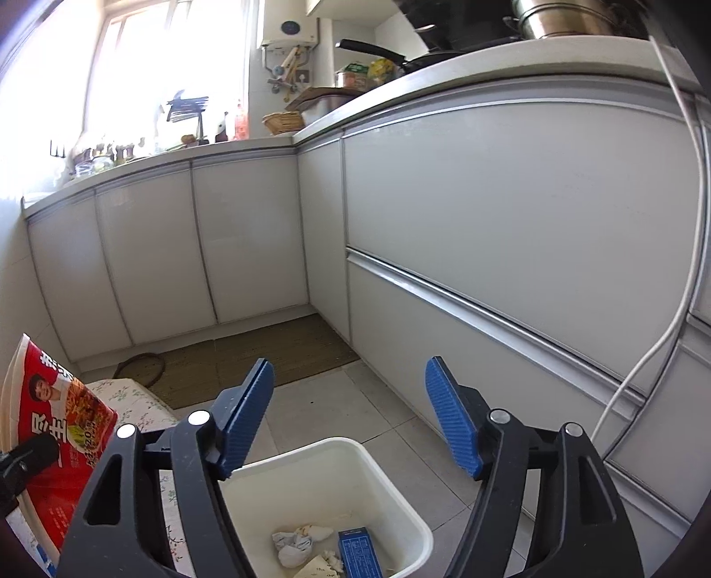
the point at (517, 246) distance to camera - 29.8 centimeters
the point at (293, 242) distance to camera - 105.4 centimeters
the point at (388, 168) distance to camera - 49.6 centimeters
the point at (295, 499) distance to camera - 34.6 centimeters
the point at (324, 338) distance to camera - 106.3 centimeters
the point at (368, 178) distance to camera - 56.3 centimeters
